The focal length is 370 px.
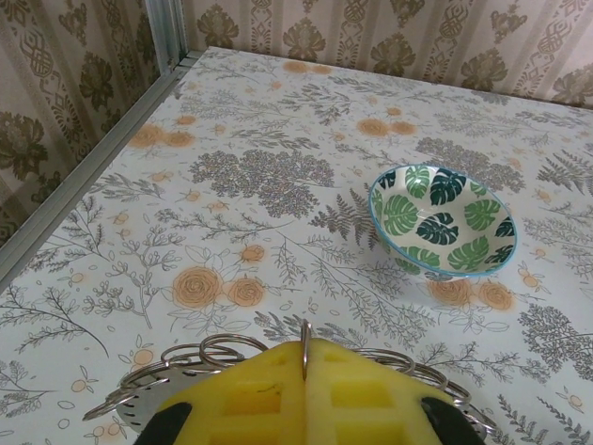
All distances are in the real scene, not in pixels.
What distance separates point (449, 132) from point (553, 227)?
17.5 cm

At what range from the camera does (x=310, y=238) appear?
345 mm

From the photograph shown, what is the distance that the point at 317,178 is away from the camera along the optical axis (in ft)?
1.315

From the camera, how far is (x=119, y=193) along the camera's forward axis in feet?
1.197

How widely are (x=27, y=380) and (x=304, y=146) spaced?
335mm

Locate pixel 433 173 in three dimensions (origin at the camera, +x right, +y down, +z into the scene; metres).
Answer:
(0.128, -0.046, 0.341)

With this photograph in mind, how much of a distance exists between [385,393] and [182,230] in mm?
299

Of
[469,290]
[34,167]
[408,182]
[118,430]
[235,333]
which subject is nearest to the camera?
[118,430]

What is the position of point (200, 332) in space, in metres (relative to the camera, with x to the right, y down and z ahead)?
(-0.072, 0.083, 0.276)

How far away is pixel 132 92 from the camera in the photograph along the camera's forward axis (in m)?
0.551

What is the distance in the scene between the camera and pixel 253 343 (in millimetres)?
266

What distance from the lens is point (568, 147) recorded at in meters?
0.481

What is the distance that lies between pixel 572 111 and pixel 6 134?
73.1 cm

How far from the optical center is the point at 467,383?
0.866 feet

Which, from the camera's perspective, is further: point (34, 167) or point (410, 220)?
point (34, 167)

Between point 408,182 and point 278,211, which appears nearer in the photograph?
point 408,182

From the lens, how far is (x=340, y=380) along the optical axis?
0.071 meters

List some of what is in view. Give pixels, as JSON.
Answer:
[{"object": "keyring", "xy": [136, 402]}]
